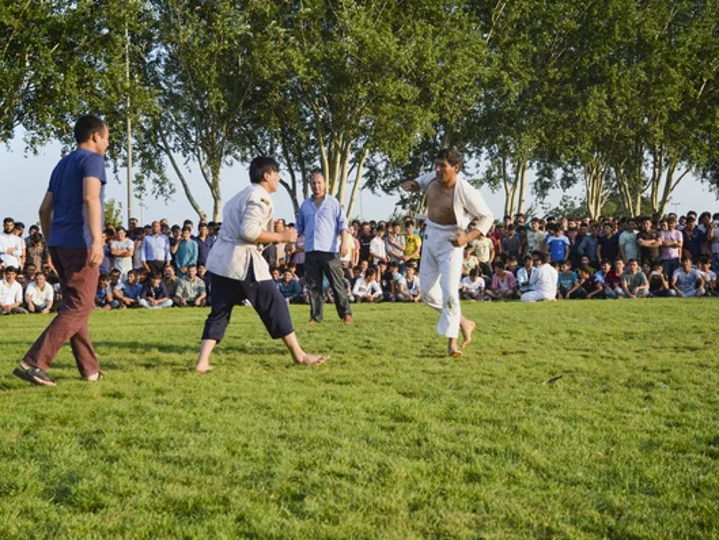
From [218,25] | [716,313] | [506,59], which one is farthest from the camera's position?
[506,59]

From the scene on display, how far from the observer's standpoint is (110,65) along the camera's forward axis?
2528 centimetres

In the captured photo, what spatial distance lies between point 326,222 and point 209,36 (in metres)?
18.7

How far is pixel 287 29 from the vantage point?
1108 inches

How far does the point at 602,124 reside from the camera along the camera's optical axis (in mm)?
34067

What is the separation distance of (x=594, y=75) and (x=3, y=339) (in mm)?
30238

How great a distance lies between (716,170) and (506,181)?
16265mm

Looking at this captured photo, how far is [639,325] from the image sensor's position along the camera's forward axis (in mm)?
11353

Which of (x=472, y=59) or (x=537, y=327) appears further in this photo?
(x=472, y=59)

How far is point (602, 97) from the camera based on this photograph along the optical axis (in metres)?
33.1

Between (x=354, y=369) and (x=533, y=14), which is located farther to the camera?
(x=533, y=14)

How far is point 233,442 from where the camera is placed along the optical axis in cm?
456

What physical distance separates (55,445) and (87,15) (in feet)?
73.7

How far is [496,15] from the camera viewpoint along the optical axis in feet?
107

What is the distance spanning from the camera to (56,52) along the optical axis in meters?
24.3

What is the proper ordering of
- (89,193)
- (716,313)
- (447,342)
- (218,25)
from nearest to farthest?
(89,193)
(447,342)
(716,313)
(218,25)

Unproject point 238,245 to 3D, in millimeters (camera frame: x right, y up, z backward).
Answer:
(-1061, 214, -7233)

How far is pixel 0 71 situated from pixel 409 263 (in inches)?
492

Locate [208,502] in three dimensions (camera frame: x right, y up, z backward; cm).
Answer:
(-66, -102, -362)

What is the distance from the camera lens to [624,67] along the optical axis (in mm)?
34405

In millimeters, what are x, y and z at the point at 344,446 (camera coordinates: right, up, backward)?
(-81, -962, -4489)

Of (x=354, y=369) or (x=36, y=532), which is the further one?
(x=354, y=369)

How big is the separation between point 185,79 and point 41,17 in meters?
6.86
